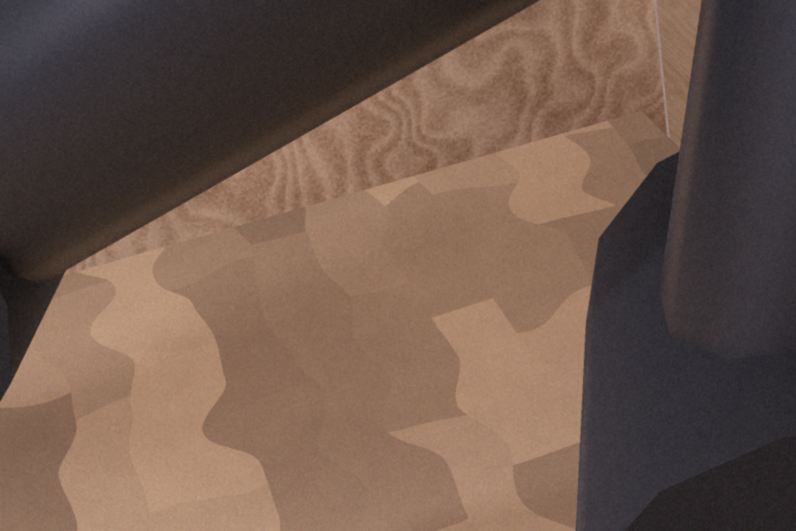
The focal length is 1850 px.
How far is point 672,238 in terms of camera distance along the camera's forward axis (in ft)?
1.12

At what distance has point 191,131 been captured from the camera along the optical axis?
0.38 metres

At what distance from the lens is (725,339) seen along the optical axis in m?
0.32

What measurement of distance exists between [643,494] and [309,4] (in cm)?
10.6

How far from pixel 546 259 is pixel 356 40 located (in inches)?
18.92

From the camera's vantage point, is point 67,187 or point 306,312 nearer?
point 67,187

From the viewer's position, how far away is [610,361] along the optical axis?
358 millimetres

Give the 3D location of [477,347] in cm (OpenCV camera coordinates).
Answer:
(3.3, 3.4, 76.8)

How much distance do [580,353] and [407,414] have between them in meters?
0.07

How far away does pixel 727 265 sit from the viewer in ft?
1.03

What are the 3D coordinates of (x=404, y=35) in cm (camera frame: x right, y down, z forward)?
(0.1, -4.3, 34.3)

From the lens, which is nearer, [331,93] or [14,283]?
[331,93]

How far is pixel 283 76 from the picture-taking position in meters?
0.36

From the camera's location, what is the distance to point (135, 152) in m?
0.38

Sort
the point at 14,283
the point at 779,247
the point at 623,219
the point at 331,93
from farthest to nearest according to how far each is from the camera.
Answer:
the point at 14,283 → the point at 623,219 → the point at 331,93 → the point at 779,247

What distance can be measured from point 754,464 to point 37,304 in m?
0.22

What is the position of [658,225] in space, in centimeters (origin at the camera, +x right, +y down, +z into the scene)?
(5.2, -0.8, 37.3)

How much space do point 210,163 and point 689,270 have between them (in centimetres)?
11.2

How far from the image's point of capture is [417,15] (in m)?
0.34

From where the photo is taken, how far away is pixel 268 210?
0.89 meters

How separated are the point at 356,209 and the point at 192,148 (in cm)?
50.2

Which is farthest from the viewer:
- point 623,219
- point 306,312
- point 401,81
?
point 401,81
